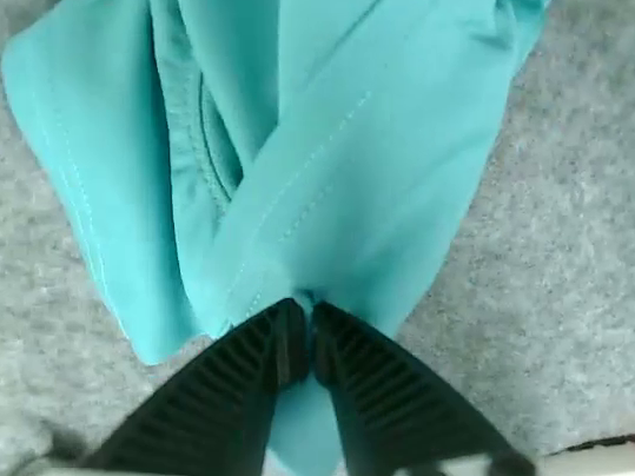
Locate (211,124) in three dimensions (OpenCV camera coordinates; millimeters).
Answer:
(-30, -32, 152)

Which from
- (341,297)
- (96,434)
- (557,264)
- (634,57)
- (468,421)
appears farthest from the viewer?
(96,434)

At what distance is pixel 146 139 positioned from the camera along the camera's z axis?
15.3cm

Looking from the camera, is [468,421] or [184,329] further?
[184,329]

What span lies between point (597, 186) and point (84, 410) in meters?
0.218

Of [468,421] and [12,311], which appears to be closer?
[468,421]

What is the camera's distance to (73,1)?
0.142 m

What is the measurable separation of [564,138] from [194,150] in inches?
4.72

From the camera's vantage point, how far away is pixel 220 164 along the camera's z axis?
0.155 m

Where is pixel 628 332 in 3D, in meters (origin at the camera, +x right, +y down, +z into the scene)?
(0.123, 0.037, 0.208)

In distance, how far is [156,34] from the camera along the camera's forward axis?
143mm

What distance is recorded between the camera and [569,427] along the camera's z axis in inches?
8.99

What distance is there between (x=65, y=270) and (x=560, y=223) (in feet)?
0.588

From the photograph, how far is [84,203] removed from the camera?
0.527ft

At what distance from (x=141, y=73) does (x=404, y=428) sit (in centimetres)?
11.4

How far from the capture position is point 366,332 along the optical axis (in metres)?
0.117

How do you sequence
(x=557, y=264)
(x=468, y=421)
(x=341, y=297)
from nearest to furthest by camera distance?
(x=468, y=421), (x=341, y=297), (x=557, y=264)

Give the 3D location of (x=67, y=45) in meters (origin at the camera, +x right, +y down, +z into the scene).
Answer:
(-0.066, -0.051, 0.143)

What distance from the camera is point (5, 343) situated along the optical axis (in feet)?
0.693

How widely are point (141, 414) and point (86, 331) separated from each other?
131mm

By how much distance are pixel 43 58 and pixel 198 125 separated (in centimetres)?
4.3

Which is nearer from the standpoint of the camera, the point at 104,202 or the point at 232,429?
the point at 232,429

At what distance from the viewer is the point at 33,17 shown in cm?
15.9
